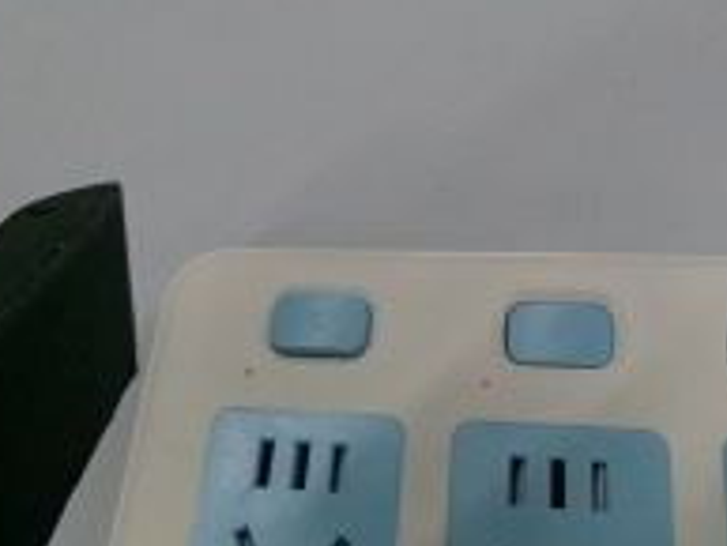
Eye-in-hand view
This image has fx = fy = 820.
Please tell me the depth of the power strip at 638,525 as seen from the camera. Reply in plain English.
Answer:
The scene depth at the power strip at 638,525 is 5.0 inches.
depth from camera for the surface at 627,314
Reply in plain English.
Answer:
The z-distance from the camera to the surface at 627,314 is 5.5 inches.
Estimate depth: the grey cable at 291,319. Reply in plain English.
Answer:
I don't see the grey cable anywhere in the frame.
